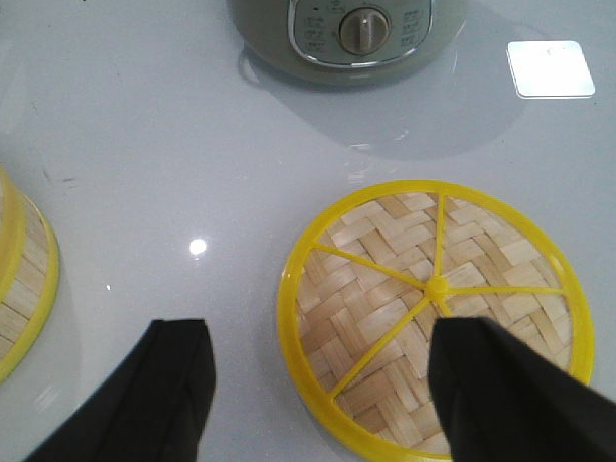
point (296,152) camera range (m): 0.457
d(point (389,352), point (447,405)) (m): 0.232
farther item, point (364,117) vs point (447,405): point (364,117)
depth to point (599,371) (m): 0.349
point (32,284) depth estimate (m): 0.363
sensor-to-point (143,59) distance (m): 0.527
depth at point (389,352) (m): 0.325
